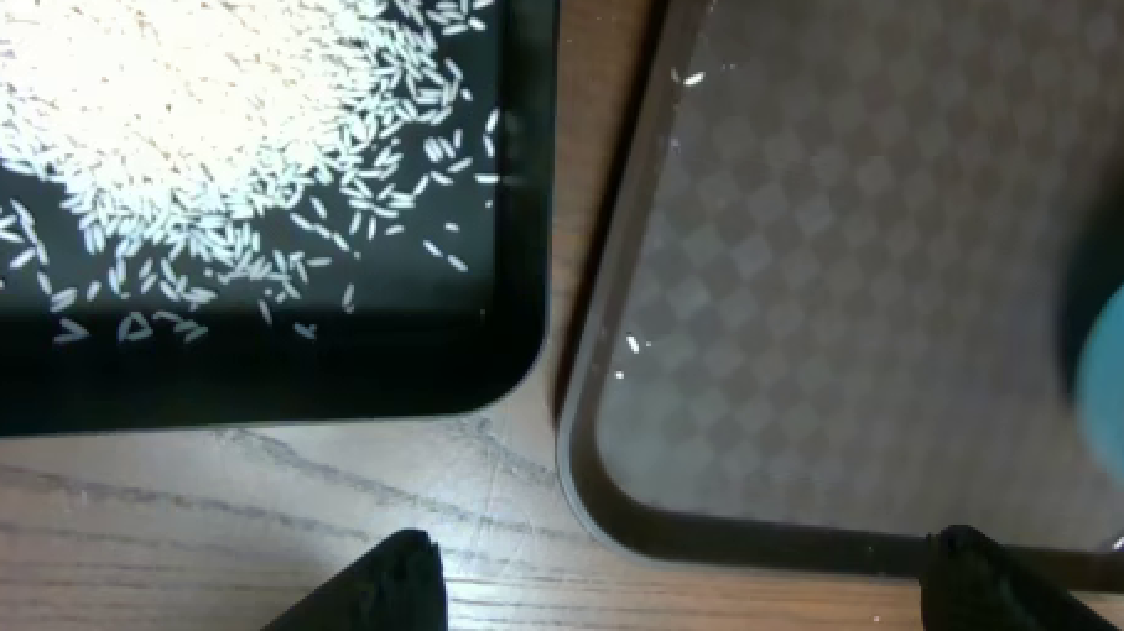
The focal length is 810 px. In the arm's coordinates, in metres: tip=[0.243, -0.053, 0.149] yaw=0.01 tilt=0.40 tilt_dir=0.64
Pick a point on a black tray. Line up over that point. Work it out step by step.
Black tray: at (432, 355)
Going straight down, the gripper lands at: (509, 290)
Error right in the picture ≈ -0.022 m
Error up in the picture ≈ -0.019 m
Picture right, in the arm's axes = (cos(yaw), sin(yaw)) = (cos(0.01), sin(0.01)) = (1.000, 0.010)
Picture up, in the arm's axes = (-sin(yaw), cos(yaw)) = (-0.010, 1.000)
Move = error right × picture right + error up × picture up = -0.022 × (1.000, 0.010) + (-0.019) × (-0.010, 1.000) = (-0.022, -0.019) m
Target = tip + move = (0.243, -0.053) + (-0.022, -0.019) = (0.221, -0.072) m
Length of the move = √((-0.022)² + (-0.019)²) = 0.029 m
Already lined up (within 0.02 m)? 0.029 ≥ 0.02, so no
